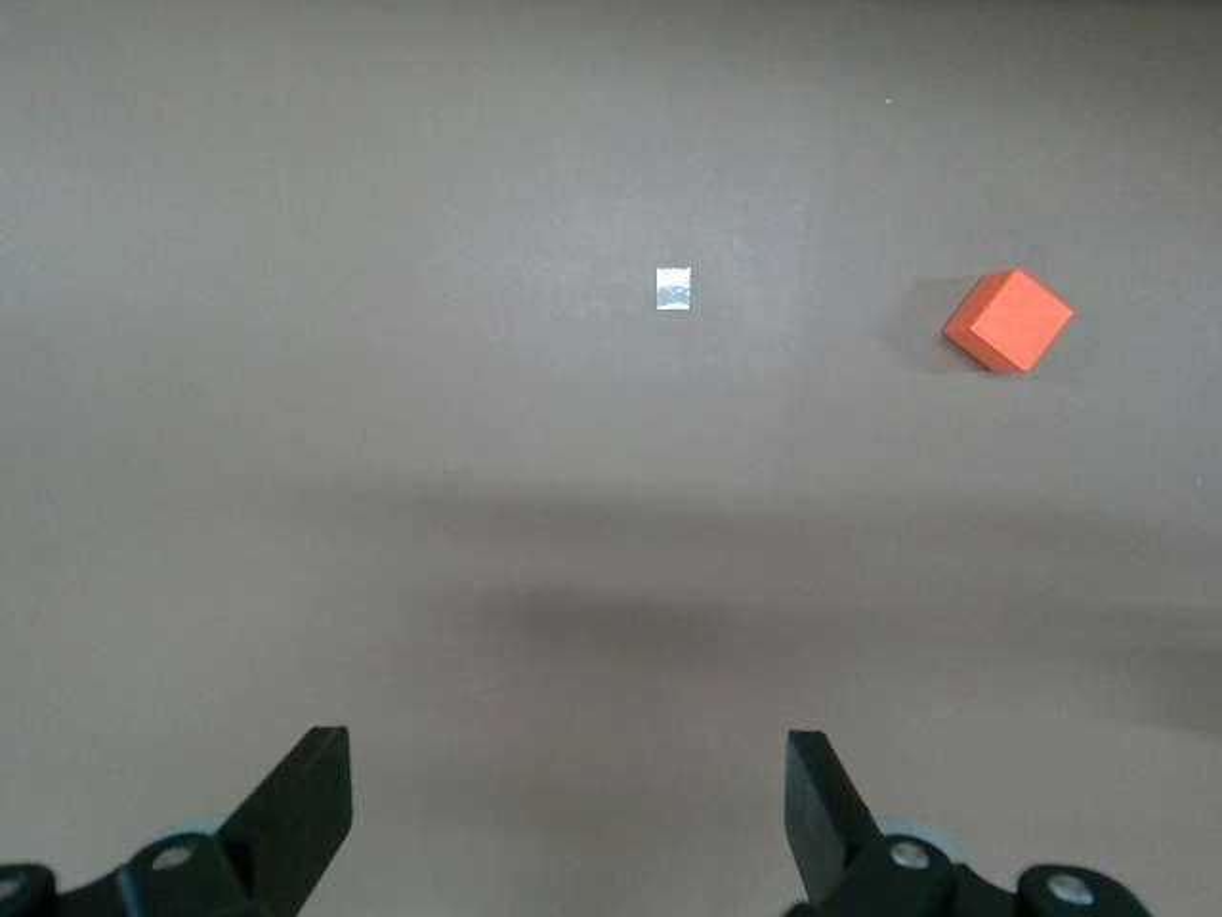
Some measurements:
<question>I'm about to grab the orange cube. How wide is it?
(A) 3.5cm
(B) 6.2cm
(C) 1.9cm</question>
<answer>B</answer>
